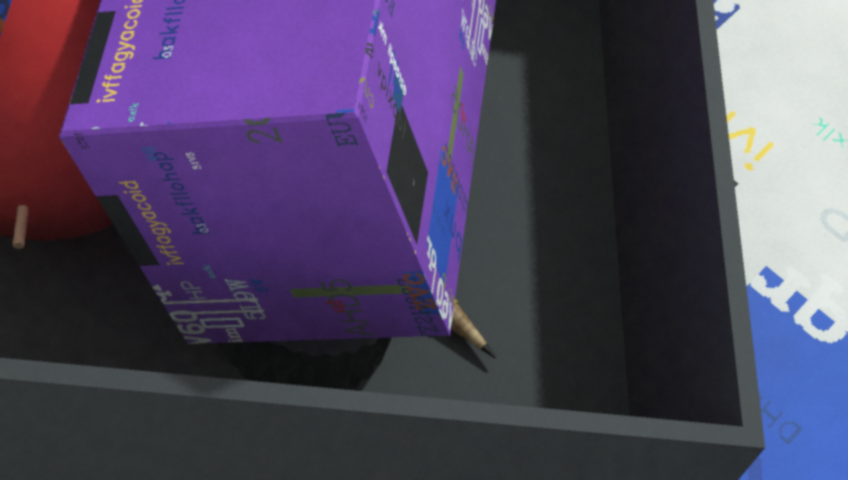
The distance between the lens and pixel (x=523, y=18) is 53.9 cm.
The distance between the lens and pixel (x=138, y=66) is 37.4 cm.
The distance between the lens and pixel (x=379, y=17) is 36.9 cm.
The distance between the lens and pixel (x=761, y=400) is 49.0 cm.
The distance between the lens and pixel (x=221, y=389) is 37.4 cm.
